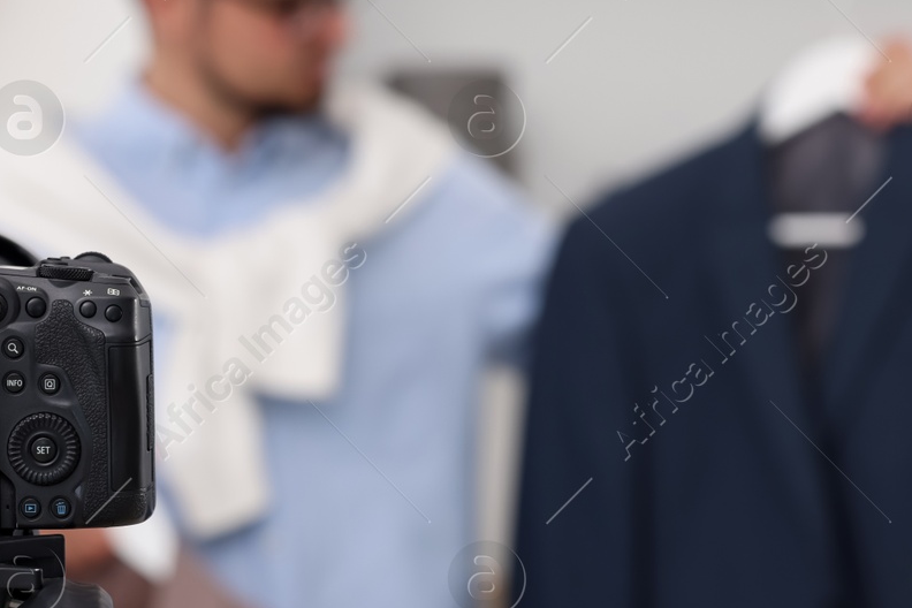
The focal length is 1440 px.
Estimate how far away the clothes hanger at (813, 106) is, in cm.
125.8
